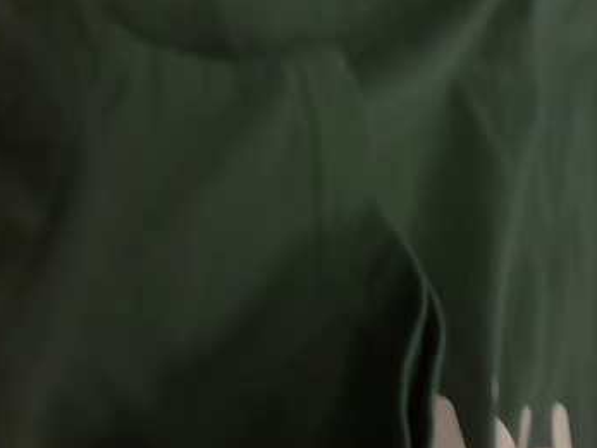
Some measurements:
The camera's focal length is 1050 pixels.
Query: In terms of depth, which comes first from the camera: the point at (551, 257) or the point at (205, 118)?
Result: the point at (205, 118)
